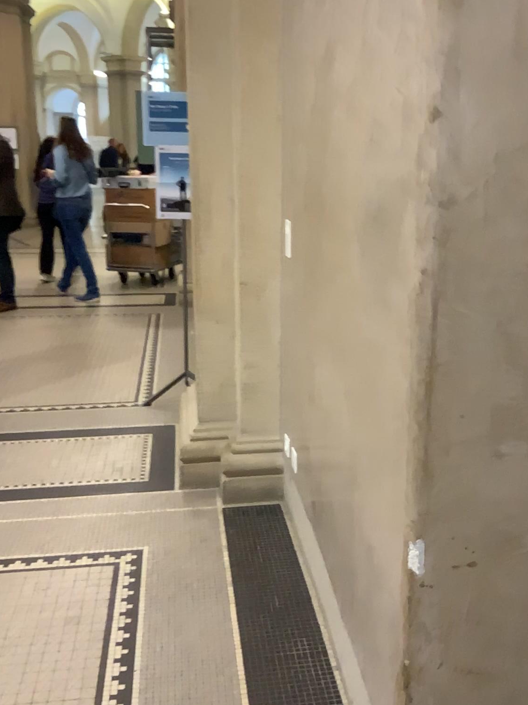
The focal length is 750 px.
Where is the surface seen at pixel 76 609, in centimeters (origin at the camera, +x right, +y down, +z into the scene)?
(-62, 85, 256)

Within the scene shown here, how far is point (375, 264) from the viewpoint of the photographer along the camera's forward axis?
1662mm

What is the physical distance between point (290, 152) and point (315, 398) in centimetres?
89

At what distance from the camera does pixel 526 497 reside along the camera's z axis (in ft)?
4.64

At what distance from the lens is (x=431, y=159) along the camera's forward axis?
50.5 inches

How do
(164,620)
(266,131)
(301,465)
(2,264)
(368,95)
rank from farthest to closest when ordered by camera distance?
(2,264)
(266,131)
(301,465)
(164,620)
(368,95)

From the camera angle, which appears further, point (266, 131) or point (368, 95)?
point (266, 131)

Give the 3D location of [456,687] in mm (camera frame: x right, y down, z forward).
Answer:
(392, 681, 1547)

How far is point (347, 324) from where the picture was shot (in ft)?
6.45

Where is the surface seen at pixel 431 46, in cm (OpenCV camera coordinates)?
(28, -51, 124)

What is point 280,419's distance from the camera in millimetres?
3174

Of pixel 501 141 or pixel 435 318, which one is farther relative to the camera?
pixel 435 318

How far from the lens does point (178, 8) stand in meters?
3.06

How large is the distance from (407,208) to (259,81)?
178 centimetres

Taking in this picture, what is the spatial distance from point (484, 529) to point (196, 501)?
2.05m

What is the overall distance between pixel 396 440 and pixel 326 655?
1.08 m

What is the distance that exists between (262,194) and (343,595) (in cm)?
168

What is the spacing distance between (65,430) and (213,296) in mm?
1402

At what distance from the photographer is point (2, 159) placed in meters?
4.43

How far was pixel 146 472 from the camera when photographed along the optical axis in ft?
11.8

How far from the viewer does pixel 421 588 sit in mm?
1492

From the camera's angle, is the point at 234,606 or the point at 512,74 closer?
the point at 512,74

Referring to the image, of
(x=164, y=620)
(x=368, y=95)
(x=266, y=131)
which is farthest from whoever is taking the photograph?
(x=266, y=131)
